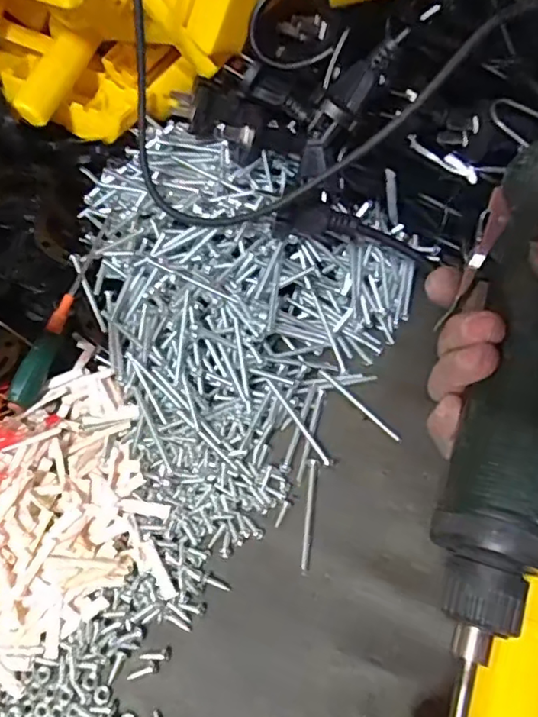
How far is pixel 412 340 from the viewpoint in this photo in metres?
0.37

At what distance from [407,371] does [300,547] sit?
0.13 m

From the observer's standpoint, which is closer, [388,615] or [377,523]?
[388,615]

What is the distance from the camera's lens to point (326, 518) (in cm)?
30.2

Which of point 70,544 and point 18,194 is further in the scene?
point 18,194

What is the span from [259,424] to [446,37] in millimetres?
226

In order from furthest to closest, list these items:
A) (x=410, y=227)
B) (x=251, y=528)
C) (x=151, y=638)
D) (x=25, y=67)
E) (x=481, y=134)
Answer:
1. (x=25, y=67)
2. (x=410, y=227)
3. (x=481, y=134)
4. (x=251, y=528)
5. (x=151, y=638)

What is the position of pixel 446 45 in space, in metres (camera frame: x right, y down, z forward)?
(0.091, -0.165, 0.322)

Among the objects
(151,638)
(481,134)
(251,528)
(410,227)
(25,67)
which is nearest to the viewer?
(151,638)

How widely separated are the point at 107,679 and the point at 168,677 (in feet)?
0.09

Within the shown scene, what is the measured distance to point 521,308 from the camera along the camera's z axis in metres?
0.25

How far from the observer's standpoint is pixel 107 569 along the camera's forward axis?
0.26m

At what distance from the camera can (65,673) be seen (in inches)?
9.80

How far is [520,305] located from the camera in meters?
0.25

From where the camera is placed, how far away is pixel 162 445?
306mm

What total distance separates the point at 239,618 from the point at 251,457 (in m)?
0.08

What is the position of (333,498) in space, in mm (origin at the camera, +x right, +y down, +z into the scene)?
(31, 74, 309)

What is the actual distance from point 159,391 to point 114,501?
0.228 feet

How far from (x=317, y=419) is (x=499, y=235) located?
0.433ft

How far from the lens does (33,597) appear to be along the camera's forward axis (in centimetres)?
25.4

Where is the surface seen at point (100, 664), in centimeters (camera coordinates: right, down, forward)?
(-7.8, 14.1, 25.1)

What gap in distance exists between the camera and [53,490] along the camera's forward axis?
0.28m

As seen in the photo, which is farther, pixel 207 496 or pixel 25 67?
pixel 25 67
